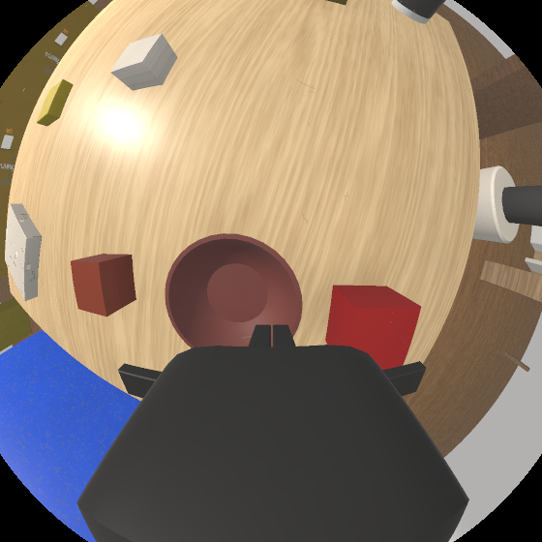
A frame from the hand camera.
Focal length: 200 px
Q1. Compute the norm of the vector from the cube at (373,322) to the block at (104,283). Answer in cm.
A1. The distance is about 18.0 cm.

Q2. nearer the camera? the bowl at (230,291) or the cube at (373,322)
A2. I'd say the cube.

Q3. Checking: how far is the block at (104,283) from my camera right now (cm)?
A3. 11.2 cm, roughly.

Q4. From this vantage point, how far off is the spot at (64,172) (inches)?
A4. It's roughly 5.0 in from the lens.

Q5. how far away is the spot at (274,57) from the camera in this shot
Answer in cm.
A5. I'd say 10.7 cm.

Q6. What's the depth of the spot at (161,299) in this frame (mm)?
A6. The camera is 153 mm from the spot at (161,299).

